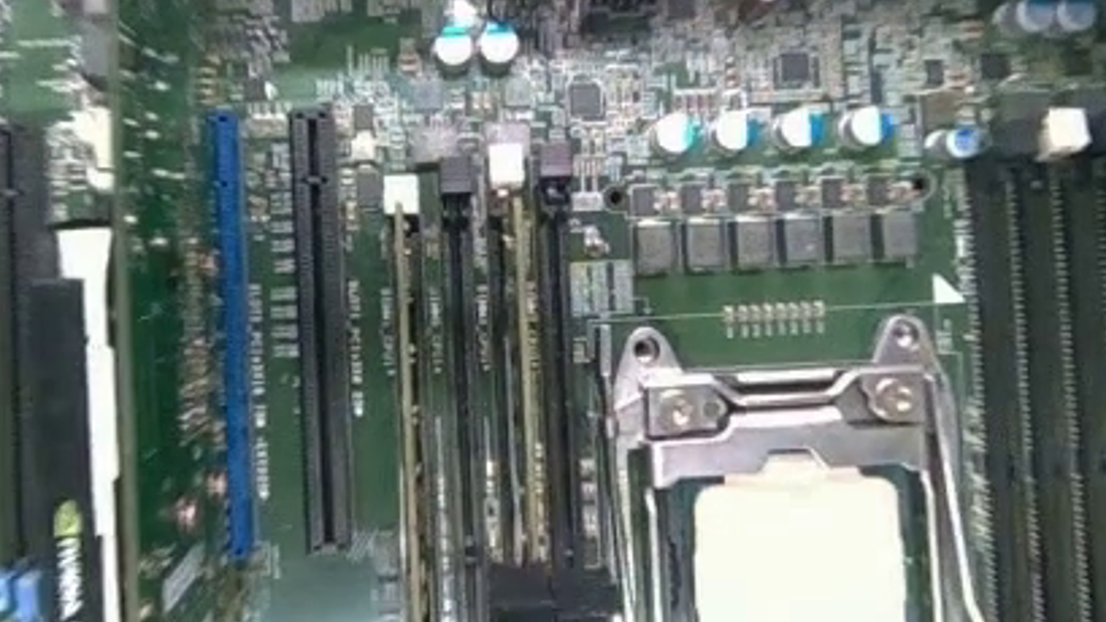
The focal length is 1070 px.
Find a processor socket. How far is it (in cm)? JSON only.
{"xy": [790, 550], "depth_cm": 21.9}
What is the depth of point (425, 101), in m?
0.228
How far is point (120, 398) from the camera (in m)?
0.155
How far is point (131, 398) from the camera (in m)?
0.155
